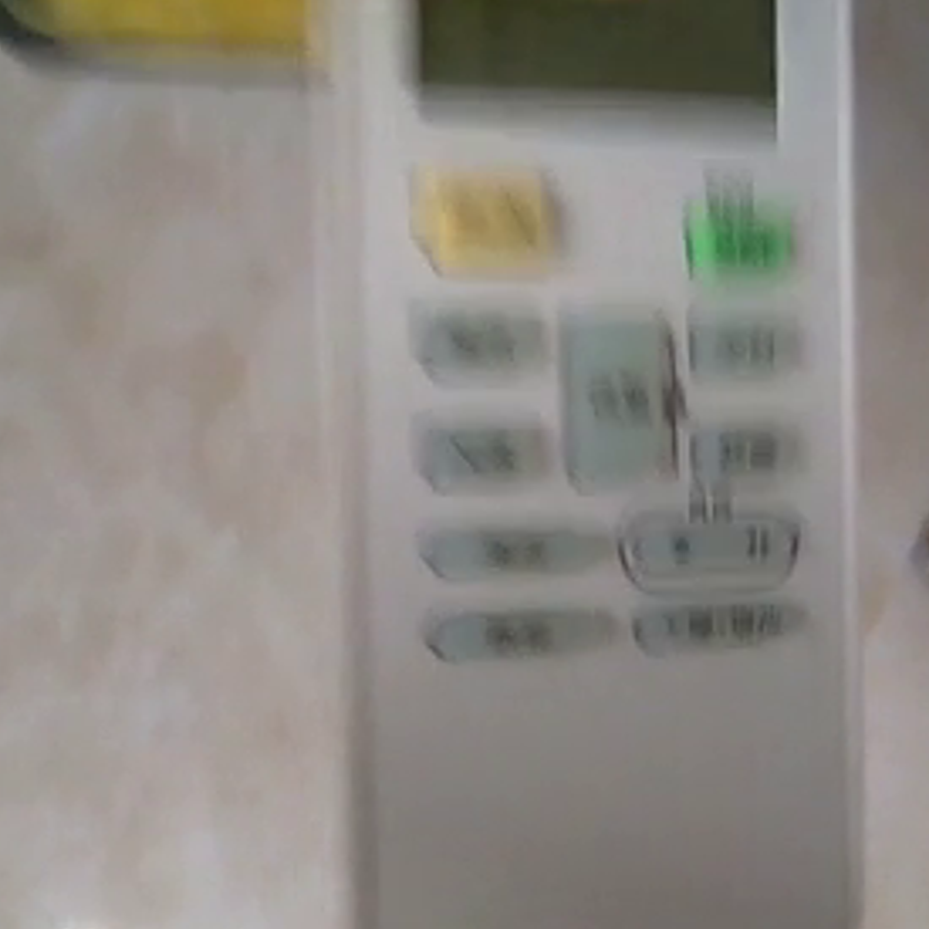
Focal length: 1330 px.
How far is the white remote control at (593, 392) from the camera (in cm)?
13.6
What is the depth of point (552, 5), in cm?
12.7
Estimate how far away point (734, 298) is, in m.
0.13
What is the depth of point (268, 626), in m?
0.35
